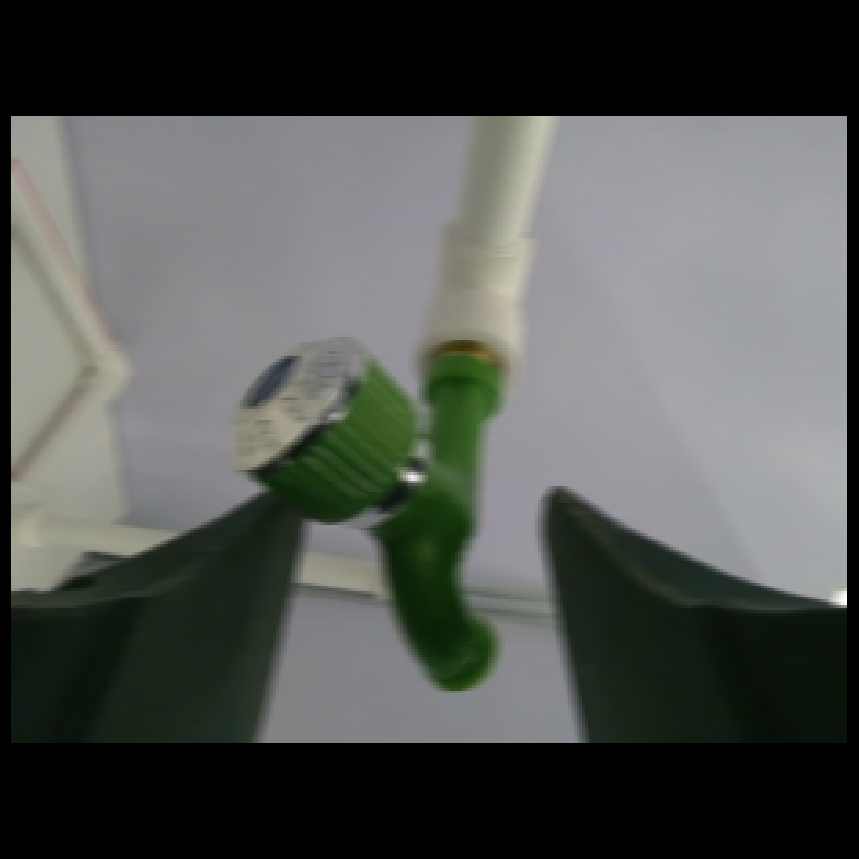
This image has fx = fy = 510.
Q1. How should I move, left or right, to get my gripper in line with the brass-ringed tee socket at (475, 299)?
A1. right

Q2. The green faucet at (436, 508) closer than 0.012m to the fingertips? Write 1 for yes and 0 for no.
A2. 0

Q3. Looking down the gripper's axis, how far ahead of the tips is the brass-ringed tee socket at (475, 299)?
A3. around 0.06m

